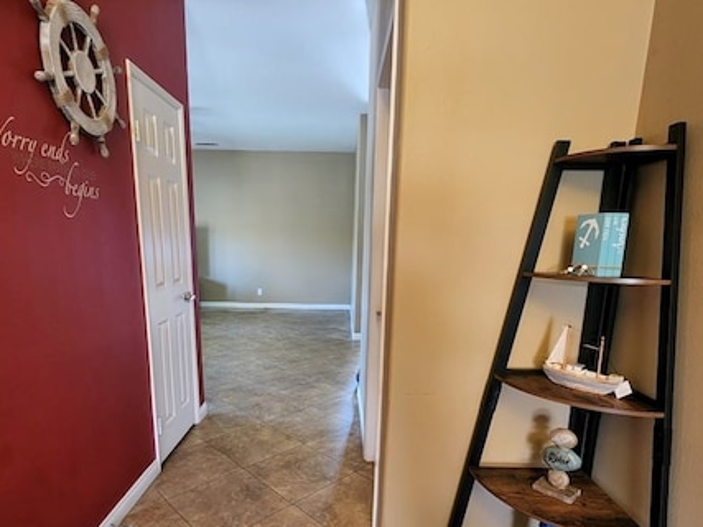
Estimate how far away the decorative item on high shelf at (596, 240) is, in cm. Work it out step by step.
Edge pixels: (601, 211), (601, 277)
True size: about 17.8 cm
Size in pixels = 277 - 211 = 66 px
Focal length: about 440 px
Distance = focal length * true size / size in pixels = 440 * 17.8 / 66 = 118.7 cm
